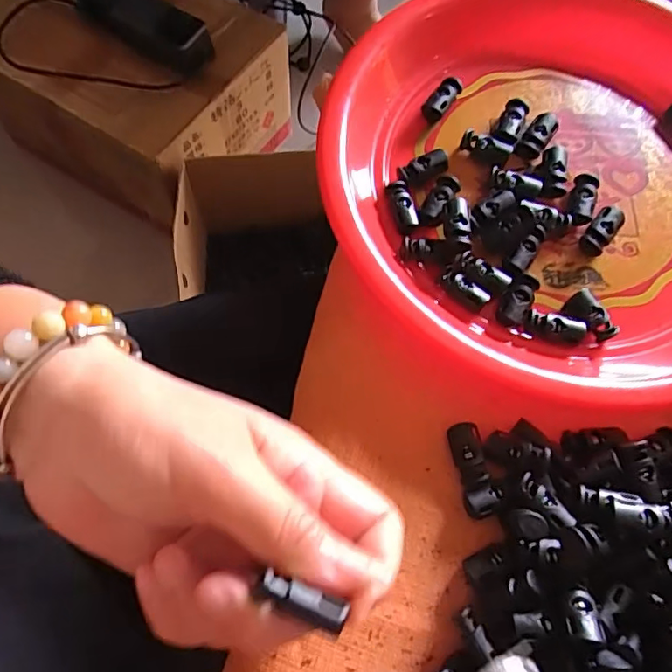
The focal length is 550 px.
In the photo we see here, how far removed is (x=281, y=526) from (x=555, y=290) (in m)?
0.196

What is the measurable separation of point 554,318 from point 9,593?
0.931 ft

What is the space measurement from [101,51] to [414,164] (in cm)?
61.2

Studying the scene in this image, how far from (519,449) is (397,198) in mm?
138

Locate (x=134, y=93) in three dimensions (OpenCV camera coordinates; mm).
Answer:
(-252, -302, 687)

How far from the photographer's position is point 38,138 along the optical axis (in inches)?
32.60

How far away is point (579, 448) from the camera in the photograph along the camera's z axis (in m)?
0.248

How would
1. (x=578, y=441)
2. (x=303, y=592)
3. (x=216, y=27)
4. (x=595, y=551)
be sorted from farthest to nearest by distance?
(x=216, y=27), (x=578, y=441), (x=595, y=551), (x=303, y=592)

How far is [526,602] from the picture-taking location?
21.5cm

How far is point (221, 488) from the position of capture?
0.153 meters

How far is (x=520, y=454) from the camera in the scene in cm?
24.2

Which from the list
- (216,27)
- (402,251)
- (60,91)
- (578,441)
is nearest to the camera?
(578,441)

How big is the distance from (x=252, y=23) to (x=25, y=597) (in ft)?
2.440

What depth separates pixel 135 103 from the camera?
68.7cm

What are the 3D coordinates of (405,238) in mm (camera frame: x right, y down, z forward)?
(35, -50, 280)

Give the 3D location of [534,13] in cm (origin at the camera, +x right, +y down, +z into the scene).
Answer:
(11.9, -19.4, 33.5)

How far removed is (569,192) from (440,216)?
74 mm

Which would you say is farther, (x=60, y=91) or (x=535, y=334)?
(x=60, y=91)

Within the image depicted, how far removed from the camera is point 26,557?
0.252 metres

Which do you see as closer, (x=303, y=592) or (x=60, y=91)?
(x=303, y=592)

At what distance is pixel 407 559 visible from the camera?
234mm

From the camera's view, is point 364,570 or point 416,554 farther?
point 416,554

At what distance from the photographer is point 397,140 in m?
0.311
